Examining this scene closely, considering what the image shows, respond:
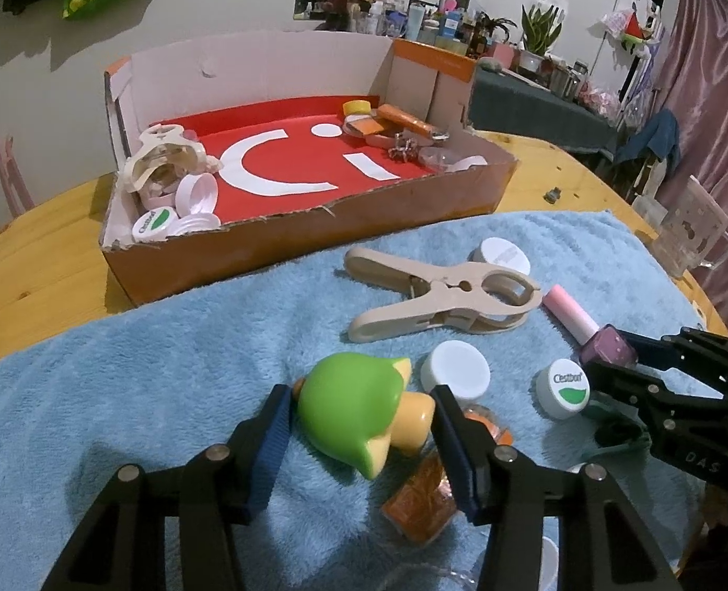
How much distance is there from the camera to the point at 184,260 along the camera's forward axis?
0.133m

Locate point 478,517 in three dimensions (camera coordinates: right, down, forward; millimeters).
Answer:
(28, 54, 61)

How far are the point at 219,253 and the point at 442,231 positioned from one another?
0.473ft

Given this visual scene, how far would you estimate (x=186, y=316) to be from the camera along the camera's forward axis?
0.140 meters

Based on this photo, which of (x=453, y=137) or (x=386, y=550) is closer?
(x=386, y=550)

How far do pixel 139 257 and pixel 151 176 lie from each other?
0.096m

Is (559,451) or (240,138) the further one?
(240,138)

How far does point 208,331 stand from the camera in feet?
0.451

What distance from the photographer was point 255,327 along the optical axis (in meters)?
0.143

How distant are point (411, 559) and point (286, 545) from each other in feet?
0.155

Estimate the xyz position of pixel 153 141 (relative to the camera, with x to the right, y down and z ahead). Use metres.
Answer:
(-0.144, -0.109, 0.167)

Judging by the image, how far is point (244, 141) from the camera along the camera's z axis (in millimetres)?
264

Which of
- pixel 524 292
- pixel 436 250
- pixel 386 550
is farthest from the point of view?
pixel 436 250

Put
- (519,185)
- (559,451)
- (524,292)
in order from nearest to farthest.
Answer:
1. (559,451)
2. (524,292)
3. (519,185)

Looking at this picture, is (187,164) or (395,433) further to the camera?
(187,164)

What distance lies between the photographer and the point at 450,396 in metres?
0.105

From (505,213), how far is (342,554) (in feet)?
0.874

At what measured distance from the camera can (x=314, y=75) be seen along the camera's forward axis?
10.75 inches

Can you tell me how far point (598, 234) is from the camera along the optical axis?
26.8 cm

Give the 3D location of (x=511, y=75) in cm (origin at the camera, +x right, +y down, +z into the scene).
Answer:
(50.9, -77.0, 83.4)

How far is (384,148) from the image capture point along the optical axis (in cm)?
28.8

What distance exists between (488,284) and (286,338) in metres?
0.115

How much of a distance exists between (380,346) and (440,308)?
0.034 meters
